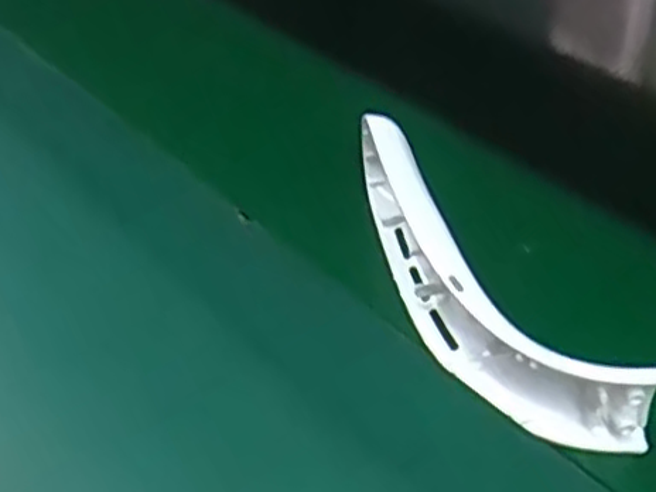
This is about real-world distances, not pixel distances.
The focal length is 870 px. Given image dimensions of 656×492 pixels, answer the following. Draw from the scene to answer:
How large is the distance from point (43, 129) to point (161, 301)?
13.6 cm

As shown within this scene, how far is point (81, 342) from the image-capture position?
16.15 inches

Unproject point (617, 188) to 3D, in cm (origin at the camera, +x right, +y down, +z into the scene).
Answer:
(37.1, -7.3, 110.8)

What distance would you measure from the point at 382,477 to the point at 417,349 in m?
0.065

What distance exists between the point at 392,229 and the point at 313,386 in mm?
105

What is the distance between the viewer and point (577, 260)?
2.338ft

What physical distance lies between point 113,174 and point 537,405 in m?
0.240

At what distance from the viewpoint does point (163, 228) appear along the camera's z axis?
16.77 inches

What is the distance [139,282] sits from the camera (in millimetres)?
418

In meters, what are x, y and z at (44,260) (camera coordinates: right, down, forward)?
(-0.141, 0.007, 0.436)

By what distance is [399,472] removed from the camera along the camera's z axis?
318 mm

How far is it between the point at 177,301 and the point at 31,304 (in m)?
0.074

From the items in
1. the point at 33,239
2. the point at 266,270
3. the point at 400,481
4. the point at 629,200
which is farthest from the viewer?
the point at 629,200

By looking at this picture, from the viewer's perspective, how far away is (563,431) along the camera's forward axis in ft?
1.108

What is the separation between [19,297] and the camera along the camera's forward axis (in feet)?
1.404

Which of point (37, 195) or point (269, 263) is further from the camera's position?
point (37, 195)

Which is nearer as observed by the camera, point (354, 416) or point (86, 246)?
point (354, 416)

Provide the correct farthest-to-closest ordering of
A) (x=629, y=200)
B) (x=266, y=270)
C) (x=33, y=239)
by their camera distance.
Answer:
(x=629, y=200) > (x=33, y=239) > (x=266, y=270)

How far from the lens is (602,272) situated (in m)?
0.719

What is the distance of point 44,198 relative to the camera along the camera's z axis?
45.4 cm

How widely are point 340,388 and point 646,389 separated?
0.384 ft

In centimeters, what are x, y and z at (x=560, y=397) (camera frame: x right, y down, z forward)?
(9.0, 5.9, 33.7)

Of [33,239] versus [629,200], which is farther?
[629,200]
